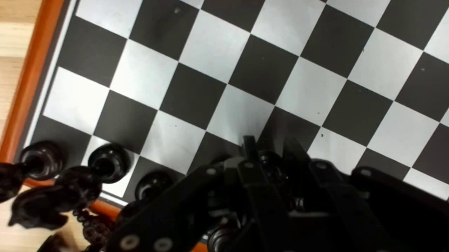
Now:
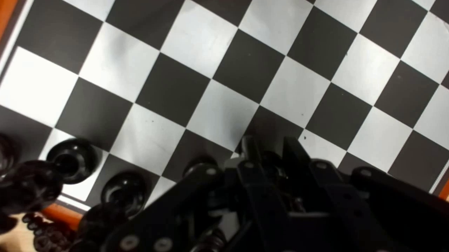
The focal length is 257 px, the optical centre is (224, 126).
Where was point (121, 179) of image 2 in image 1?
[151, 178]
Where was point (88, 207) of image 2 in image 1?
[125, 202]
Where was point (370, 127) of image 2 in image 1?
[391, 122]
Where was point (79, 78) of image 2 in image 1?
[110, 91]
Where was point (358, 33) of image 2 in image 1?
[375, 27]
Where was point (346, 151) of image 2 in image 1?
[366, 147]
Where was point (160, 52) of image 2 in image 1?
[178, 62]
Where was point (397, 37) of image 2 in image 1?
[420, 28]
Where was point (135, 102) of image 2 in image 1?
[159, 109]
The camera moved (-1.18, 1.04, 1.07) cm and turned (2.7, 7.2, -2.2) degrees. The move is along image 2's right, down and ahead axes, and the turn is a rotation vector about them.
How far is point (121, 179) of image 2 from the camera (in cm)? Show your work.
Match in image 1: (151, 178)
Lens distortion: small
Without the rotation = (151, 178) rotated by (-2.7, -7.2, 2.2) degrees = (111, 190)
Parallax in y = 190 − 179 = 11 px
Pixels from centre = 190 − 126 = 64 px
Depth = (focal length × move down − pixels from centre × move ahead) / parallax = (257 × 1.04 − 64 × 1.07) / 11 = (267.28 − 68.48) / 11 = 198.8 / 11 = 18.1 cm
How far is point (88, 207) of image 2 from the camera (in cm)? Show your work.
Match in image 1: (125, 202)
Lens distortion: small
Without the rotation = (125, 202) rotated by (-2.7, -7.2, 2.2) degrees = (80, 216)
Parallax in y = 216 − 207 = 9 px, too small to triangulate
Estimated depth ≈ 18.6 cm
